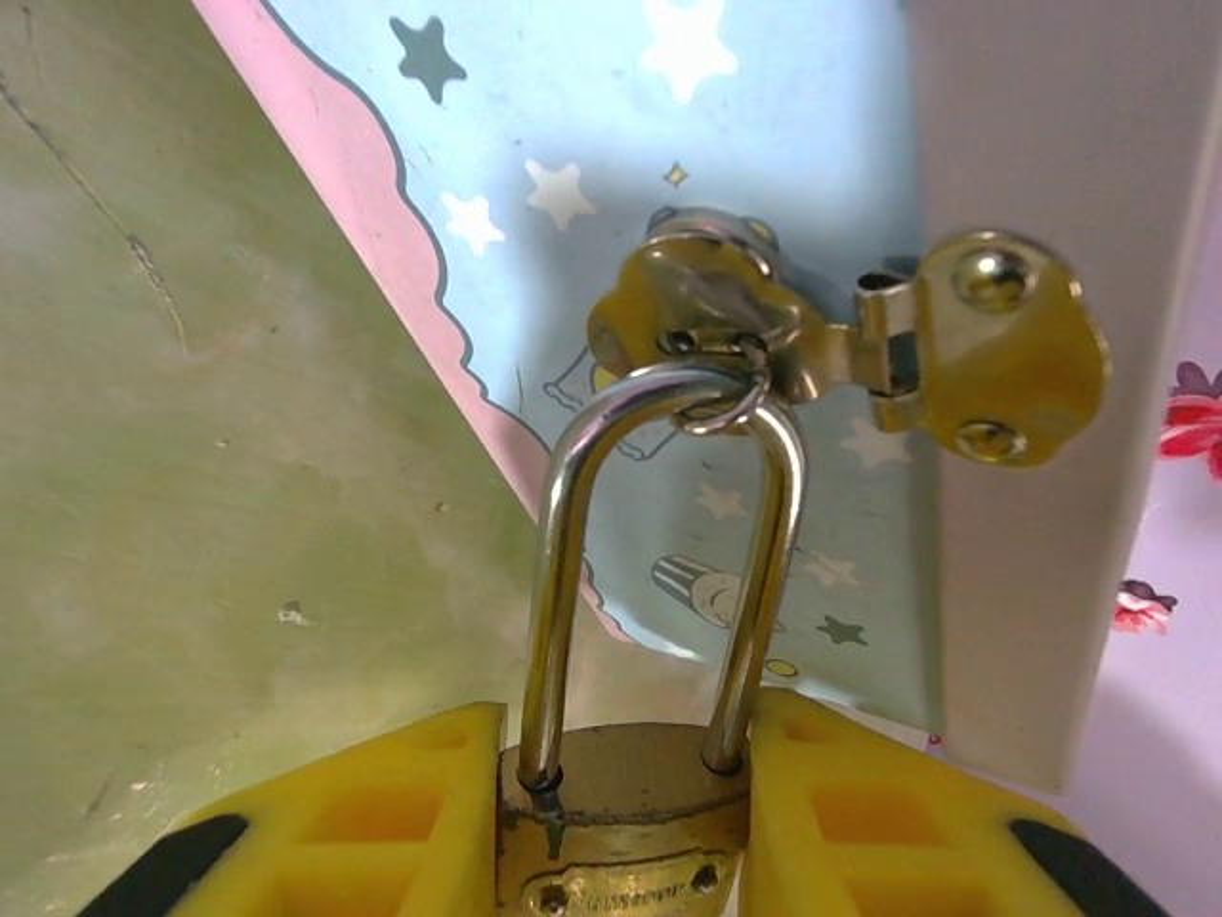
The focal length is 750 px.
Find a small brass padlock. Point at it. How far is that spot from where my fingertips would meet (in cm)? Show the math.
Where the fingertips would meet: at (619, 692), depth ≈ 9.5 cm
Small brass padlock: at (634, 831), depth ≈ 7.4 cm
Forward = object depth - fingertip depth = 7.4 - 9.5 = -2.1 cm
Right of the fingertips ≈ 0.1 cm
Down from the fingertips ≈ 0.8 cm
Total distance = √(forward² + right² + down²) = √((-2.1)² + 0.1² + 0.8²) = 2.2 cm
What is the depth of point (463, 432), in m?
0.116
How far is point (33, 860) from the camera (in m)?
0.080
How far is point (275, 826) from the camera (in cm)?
6.3
